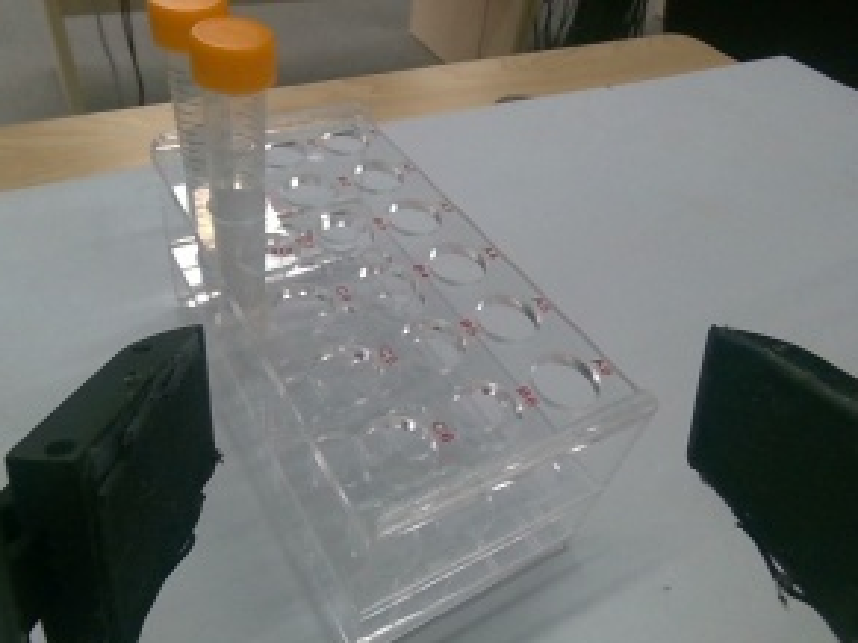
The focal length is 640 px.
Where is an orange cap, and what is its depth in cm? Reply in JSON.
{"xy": [231, 39], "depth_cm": 15.2}
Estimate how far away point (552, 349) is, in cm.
16.5
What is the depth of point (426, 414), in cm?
14.8
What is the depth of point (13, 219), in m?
0.287
